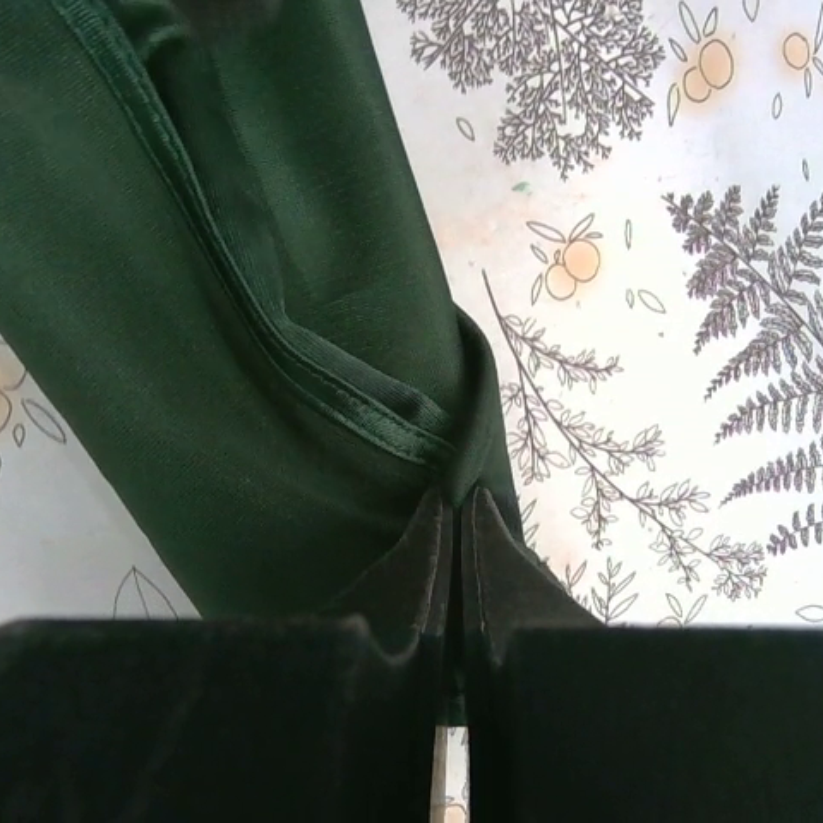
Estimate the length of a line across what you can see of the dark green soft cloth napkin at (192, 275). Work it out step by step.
True size ≈ 8.7 cm
Edges: (9, 344), (415, 192)
Size in the image = √((415 − 9)² + (344 − 192)²) = 434 px
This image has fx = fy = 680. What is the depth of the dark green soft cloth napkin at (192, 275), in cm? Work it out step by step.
Distance = focal length × true size ÷ size in the image = 680 × 8.7 ÷ 434 = 13.6 cm
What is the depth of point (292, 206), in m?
0.136
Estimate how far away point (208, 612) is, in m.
0.144
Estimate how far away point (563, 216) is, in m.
0.161
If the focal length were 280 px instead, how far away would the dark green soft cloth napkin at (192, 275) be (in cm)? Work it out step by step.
Distance = focal length × true size ÷ size in the image = 280 × 8.7 ÷ 434 = 5.6 cm
